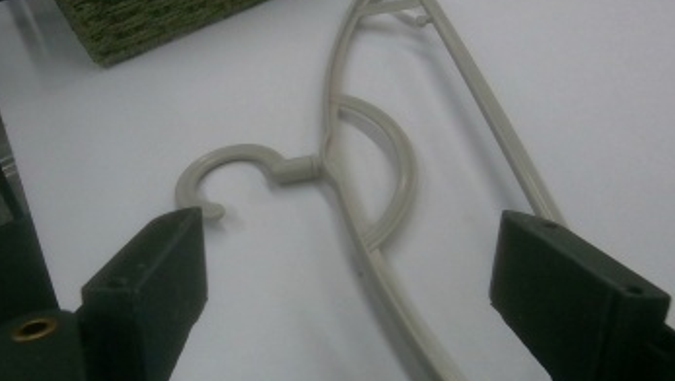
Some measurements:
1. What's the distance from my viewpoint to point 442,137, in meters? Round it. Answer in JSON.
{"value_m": 0.26}
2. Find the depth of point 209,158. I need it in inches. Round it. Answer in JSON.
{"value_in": 10}
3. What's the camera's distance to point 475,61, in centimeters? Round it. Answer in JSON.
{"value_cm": 31}
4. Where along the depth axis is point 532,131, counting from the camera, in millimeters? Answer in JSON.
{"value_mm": 263}
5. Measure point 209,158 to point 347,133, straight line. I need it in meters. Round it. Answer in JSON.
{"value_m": 0.09}
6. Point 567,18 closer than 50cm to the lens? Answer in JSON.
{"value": true}
